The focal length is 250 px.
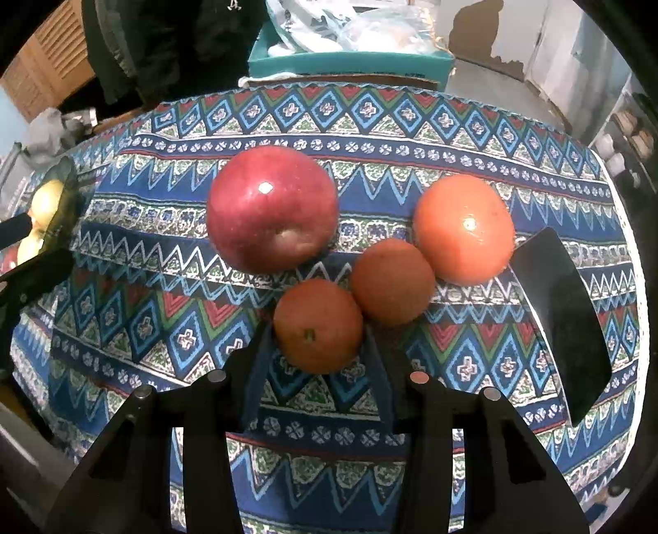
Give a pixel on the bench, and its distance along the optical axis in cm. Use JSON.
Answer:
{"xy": [411, 123], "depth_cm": 18.6}

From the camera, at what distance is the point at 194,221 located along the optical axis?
0.176 metres

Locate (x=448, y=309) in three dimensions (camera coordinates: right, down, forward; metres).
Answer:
(0.083, 0.028, 0.146)

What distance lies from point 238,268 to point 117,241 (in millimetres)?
128

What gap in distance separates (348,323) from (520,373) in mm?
134

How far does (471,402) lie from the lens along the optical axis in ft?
0.207

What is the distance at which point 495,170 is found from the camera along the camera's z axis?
0.174m

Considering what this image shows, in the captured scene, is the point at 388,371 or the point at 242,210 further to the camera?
the point at 242,210

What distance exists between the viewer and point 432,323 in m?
0.144

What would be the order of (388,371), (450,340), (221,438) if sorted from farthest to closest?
(450,340) → (388,371) → (221,438)

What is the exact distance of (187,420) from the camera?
2.15 inches

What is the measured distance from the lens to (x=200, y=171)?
193 mm

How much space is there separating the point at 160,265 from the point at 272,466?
0.513 ft

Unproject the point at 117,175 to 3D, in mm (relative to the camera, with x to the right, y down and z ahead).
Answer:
(-196, -88, 178)

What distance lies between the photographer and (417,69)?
12.01 inches

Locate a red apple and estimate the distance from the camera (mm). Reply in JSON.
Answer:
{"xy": [272, 208], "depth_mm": 111}

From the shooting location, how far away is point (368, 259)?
0.406 ft

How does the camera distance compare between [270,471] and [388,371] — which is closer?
[388,371]

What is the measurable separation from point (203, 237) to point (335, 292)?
11.1 centimetres
